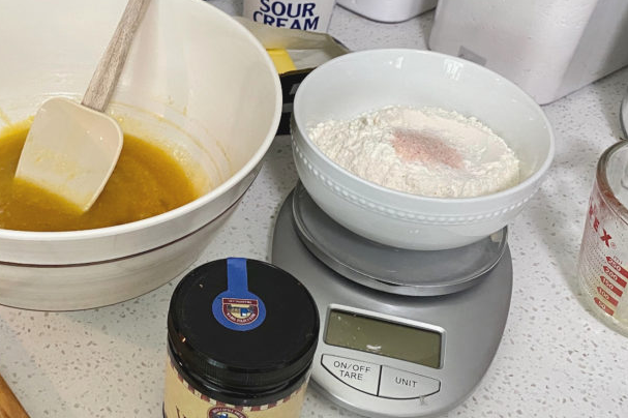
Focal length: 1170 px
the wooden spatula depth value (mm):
737
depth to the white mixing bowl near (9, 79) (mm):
790
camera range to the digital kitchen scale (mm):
671
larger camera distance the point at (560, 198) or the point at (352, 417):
point at (560, 198)
